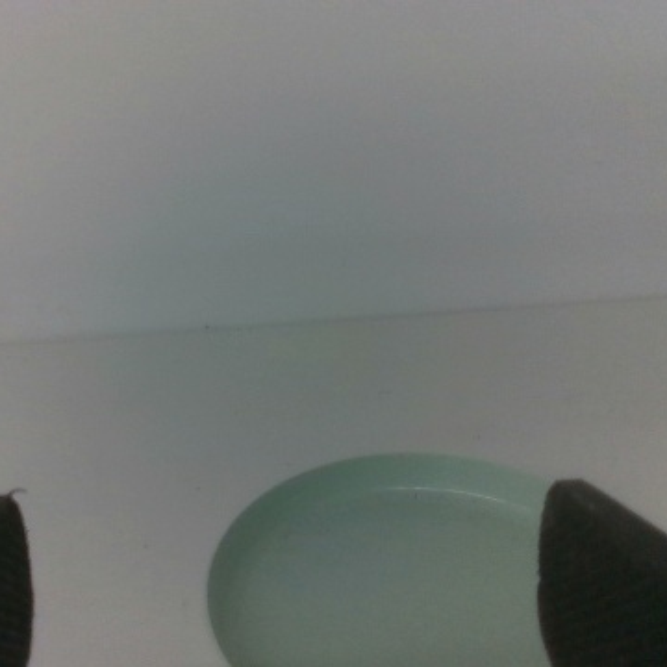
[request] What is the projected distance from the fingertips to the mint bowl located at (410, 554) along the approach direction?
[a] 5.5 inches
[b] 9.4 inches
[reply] [b]
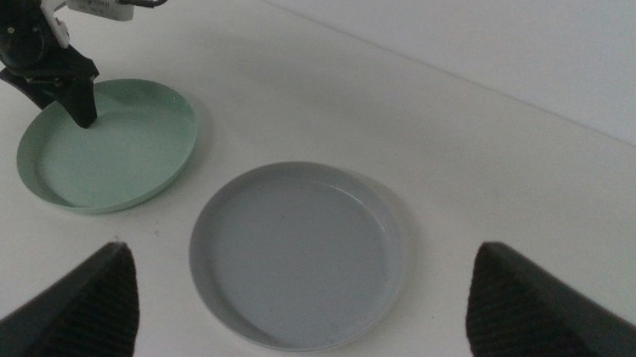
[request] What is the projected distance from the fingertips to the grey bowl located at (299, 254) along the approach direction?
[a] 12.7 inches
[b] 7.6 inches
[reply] [a]
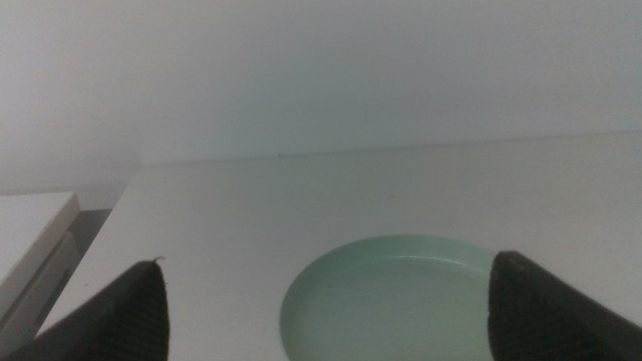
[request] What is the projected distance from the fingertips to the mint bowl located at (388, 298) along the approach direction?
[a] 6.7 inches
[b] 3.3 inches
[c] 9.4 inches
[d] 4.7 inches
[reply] [c]
